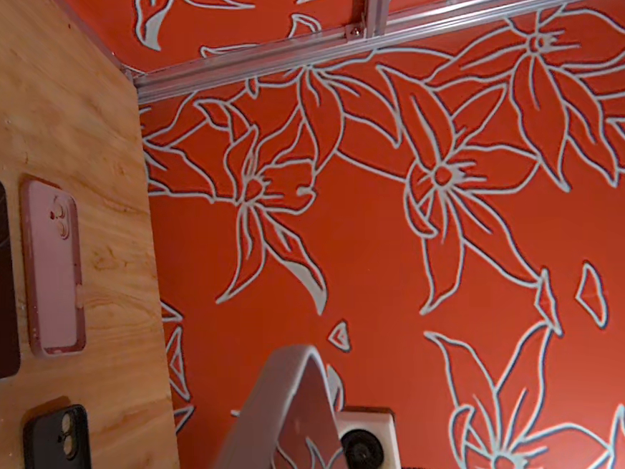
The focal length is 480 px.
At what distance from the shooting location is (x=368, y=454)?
0.752 ft

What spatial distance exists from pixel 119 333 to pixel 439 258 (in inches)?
18.69

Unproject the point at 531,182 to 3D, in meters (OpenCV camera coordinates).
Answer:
(0.328, -0.074, 0.763)

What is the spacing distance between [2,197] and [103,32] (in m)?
0.388

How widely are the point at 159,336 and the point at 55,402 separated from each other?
26.2 centimetres

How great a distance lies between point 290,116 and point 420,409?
47.7 centimetres

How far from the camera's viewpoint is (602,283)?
0.737 meters

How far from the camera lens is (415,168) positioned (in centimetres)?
77.9

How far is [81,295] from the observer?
466 millimetres

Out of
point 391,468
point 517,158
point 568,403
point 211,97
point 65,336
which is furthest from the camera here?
point 211,97

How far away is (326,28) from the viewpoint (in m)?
0.789

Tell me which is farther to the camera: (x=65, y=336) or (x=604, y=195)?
(x=604, y=195)

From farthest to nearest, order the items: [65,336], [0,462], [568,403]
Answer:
[568,403]
[65,336]
[0,462]

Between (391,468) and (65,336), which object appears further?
(65,336)

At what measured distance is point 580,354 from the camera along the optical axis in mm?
726

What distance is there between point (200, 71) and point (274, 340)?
0.434 meters

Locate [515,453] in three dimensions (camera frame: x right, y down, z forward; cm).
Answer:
(28.7, 29.4, 71.5)

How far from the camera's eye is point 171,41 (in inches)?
28.73

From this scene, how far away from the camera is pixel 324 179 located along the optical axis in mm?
787

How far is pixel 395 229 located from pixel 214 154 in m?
0.320

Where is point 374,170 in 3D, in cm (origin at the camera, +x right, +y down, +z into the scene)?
(9.6, -9.6, 78.3)

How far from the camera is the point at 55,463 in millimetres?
388

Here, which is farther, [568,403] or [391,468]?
[568,403]
